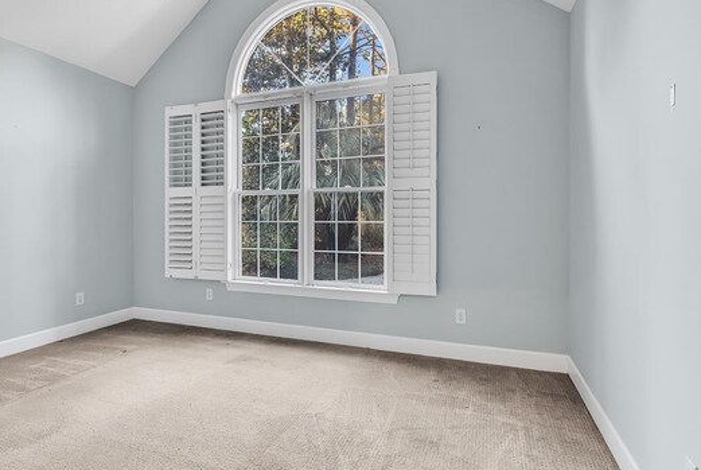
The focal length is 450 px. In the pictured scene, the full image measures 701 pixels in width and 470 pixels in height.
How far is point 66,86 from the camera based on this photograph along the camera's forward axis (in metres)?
3.93

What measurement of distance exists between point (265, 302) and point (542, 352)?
2350 mm

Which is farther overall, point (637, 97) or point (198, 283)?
point (198, 283)

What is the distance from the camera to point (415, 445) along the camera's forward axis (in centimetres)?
231

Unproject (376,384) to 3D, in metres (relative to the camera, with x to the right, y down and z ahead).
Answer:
(0.17, 1.00, 3.07)

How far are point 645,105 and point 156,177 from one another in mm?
4243

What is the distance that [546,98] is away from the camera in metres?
3.31

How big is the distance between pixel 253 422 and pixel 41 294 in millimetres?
2578

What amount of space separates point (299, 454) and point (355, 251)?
6.52 ft

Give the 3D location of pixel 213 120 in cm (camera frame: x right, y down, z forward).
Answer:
(-136, -113, 429)

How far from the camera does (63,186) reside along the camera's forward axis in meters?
3.96

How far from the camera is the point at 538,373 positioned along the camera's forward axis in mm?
3343

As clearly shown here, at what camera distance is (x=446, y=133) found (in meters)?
3.55

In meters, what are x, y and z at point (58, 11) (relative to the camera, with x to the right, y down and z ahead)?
(-2.35, -1.80, 3.38)

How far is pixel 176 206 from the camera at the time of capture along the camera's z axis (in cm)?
448

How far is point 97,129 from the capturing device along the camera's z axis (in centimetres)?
426

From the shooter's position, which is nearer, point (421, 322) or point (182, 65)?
point (421, 322)

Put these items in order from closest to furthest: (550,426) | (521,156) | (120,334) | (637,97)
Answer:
(637,97) < (550,426) < (521,156) < (120,334)

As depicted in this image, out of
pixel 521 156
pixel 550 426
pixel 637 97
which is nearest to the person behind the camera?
pixel 637 97

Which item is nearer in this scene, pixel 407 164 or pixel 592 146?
pixel 592 146

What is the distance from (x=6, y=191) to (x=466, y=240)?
12.2 feet

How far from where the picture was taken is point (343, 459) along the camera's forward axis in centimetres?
216

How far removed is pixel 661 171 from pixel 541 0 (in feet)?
7.12
